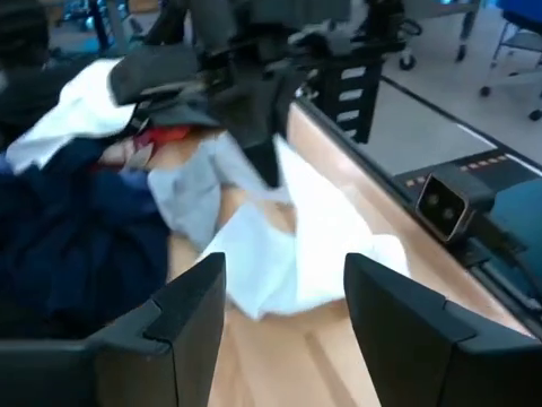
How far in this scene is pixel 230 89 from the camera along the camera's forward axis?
0.22 metres

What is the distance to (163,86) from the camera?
0.19 metres

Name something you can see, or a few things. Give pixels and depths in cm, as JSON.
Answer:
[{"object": "white garment", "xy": [309, 251], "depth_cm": 23.9}]

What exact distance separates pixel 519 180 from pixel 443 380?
2096 mm

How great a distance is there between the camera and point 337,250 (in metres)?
0.24

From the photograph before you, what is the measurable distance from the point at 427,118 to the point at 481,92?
1.905 feet

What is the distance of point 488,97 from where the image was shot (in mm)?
2497

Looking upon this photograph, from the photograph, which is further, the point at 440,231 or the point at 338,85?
the point at 338,85

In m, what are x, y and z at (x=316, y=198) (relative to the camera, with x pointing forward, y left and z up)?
(0.242, -0.030, 0.003)

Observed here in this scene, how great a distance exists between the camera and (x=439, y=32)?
3610mm

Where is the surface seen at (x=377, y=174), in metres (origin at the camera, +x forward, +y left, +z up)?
(0.389, -0.111, 0.030)

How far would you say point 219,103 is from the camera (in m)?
0.24

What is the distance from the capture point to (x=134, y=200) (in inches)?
11.92

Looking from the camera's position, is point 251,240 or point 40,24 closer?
point 251,240

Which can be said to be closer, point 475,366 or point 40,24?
point 475,366

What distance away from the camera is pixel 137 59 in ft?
0.59

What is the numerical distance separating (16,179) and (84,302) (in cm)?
11.6

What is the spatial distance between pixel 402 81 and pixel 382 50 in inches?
90.44
